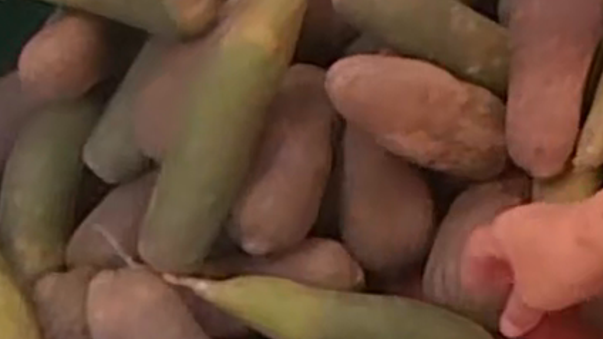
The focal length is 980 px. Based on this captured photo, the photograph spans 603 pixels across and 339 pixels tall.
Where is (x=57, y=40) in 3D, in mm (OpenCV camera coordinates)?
(-174, -93, 737)

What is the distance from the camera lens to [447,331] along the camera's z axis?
0.68 metres

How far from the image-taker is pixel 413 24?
713 millimetres

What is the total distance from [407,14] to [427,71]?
0.144 feet

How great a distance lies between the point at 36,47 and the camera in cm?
73.6

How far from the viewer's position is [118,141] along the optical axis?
0.76m

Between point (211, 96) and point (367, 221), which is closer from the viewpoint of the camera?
point (211, 96)

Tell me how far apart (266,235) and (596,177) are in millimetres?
239

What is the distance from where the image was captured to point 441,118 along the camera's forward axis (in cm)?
71.5

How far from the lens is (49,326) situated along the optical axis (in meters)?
0.71

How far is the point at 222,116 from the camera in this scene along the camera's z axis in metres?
0.68

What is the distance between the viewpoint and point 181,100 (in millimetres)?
695

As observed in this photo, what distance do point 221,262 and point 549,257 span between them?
0.890 ft

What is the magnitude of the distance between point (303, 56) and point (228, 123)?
0.489ft

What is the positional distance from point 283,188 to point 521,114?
0.18 m

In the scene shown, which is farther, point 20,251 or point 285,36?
point 20,251

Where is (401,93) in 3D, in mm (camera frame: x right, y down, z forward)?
(72, -55, 702)

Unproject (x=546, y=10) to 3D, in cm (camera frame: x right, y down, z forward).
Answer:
(17.9, -11.6, 70.2)

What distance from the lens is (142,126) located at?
2.365 feet

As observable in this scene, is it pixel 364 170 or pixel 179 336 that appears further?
pixel 364 170

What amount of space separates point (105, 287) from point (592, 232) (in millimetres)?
331
